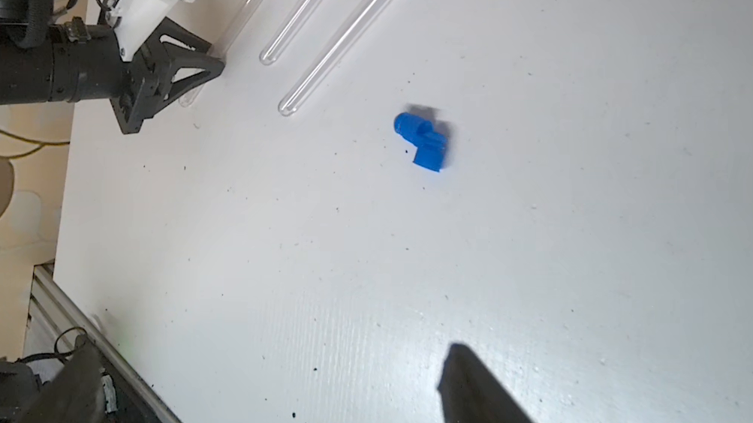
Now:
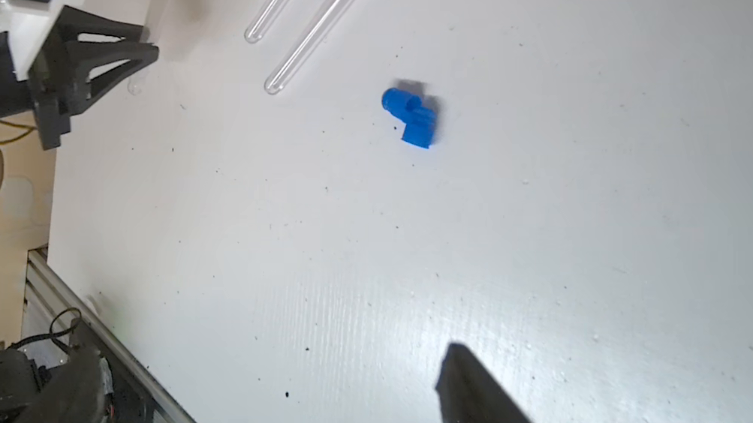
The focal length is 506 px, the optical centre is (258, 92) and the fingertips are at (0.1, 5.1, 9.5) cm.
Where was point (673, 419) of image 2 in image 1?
out of view
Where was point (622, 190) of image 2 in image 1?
[627, 217]
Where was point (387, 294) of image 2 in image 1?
[396, 315]
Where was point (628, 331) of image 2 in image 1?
[634, 355]
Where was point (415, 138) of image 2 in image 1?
[426, 161]
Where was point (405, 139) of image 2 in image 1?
[416, 162]
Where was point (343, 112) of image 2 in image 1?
[356, 134]
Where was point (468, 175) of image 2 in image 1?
[476, 198]
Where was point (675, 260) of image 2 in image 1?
[679, 286]
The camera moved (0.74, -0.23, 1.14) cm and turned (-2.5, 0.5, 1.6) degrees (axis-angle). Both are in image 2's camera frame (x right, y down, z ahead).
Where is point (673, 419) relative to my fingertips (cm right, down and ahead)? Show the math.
Same point in image 1: out of view, so can't triangulate
Depth ≈ 20.4 cm
Right of the camera ≈ 16.8 cm
Down from the camera ≈ 12.4 cm
Offset = (right, down, depth) − fingertips = (16.8, 12.4, 20.4) − (0.1, 5.1, 9.5) = (16.7, 7.3, 10.9) cm
Is that point where the fingertips would close? no
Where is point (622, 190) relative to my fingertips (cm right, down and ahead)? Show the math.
Same point in image 1: (627, 217)
Lens distortion: small
Corrected for the turn = (627, 217) rotated by (2.5, -0.5, -1.6) degrees = (620, 183)
Disparity in y = 183 − 190 = -7 px, too small to triangulate
Depth ≈ 22.0 cm
Right of the camera ≈ 15.8 cm
Down from the camera ≈ 4.0 cm
Offset = (right, down, depth) − fingertips = (15.8, 4.0, 22.0) − (0.1, 5.1, 9.5) = (15.7, -1.1, 12.5) cm
Is that point where the fingertips would close? no
